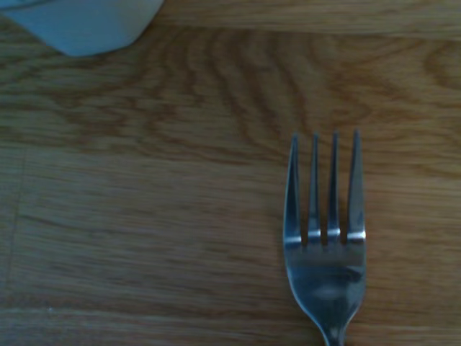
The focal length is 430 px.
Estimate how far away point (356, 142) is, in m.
0.160
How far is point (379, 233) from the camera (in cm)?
15.6
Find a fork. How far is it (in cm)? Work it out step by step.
Location: (325, 273)
Endpoints: (283, 238), (365, 238)
Size in pixels = 365 - 283 = 82 px
Actual size: about 2.9 cm
Depth = focal length * actual size / size in pixels = 430 * 2.9 / 82 = 15.2 cm
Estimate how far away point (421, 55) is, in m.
0.164
